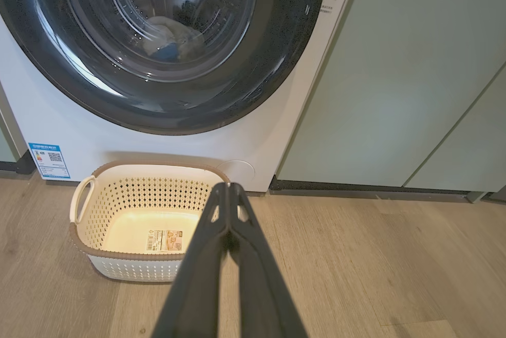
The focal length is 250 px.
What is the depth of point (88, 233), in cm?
47.3
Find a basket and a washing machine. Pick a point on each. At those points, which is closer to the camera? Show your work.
Basket: pixel (133, 226), depth ~ 58.7 cm
Washing machine: pixel (158, 66), depth ~ 46.2 cm
Compare the depths: 46.2 < 58.7
Answer: washing machine
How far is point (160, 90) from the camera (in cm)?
46.6
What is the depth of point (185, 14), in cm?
41.6
